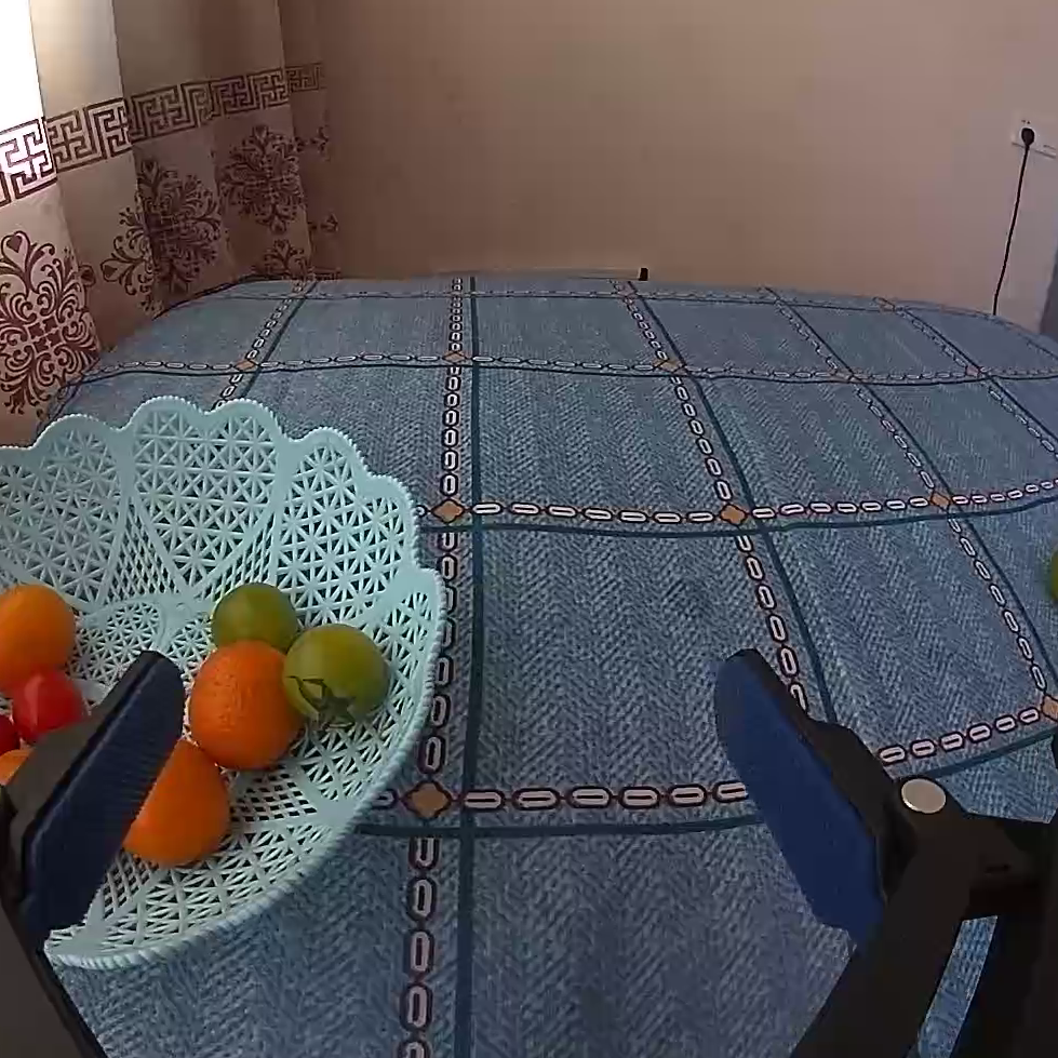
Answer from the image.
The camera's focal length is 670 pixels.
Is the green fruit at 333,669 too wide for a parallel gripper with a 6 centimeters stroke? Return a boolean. false
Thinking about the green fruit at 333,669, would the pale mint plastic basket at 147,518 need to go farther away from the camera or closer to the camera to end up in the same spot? closer
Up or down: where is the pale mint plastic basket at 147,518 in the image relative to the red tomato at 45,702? up
